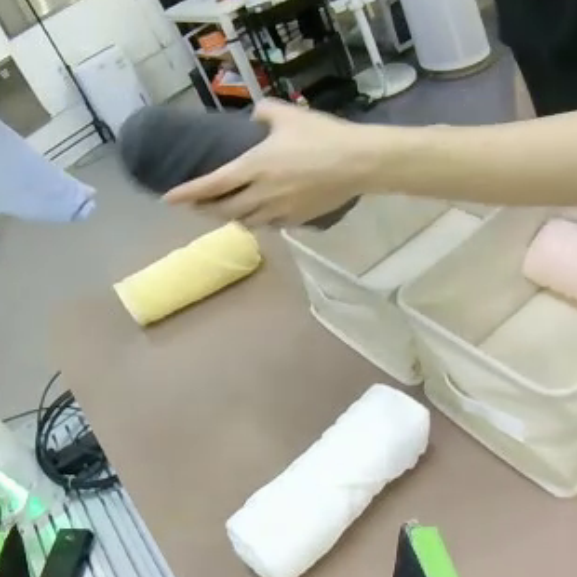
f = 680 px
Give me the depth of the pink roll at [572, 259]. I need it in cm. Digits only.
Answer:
65.7
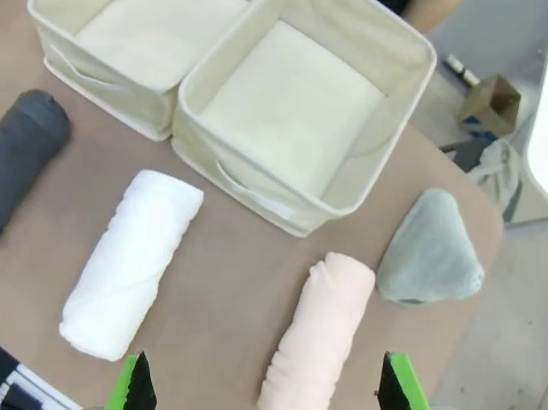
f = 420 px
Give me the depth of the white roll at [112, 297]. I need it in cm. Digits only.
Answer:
41.6
